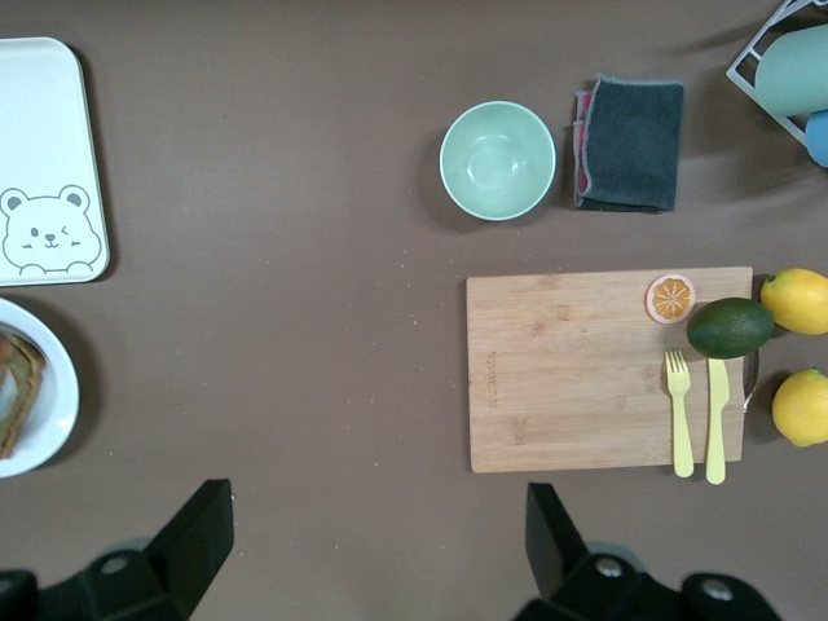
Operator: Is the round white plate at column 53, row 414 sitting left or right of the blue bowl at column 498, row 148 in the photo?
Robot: left
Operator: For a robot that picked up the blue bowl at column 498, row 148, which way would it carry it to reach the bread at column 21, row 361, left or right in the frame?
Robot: left
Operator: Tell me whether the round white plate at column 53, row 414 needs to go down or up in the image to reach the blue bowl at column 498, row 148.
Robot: up
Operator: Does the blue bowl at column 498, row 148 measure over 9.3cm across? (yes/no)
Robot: yes
